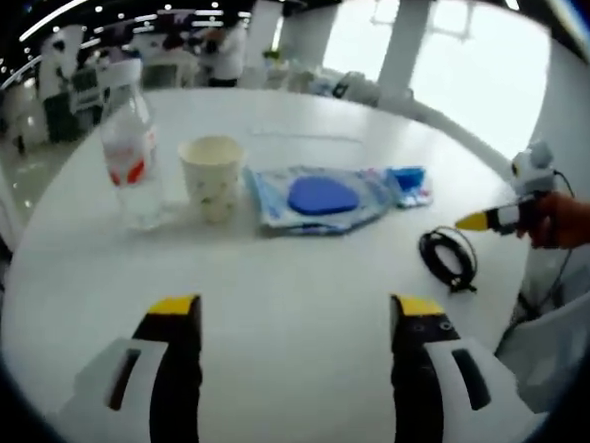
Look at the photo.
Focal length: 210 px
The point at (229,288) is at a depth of 177 mm.
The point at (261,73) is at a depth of 2316 mm.
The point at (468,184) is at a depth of 568 mm.
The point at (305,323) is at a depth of 167 mm.
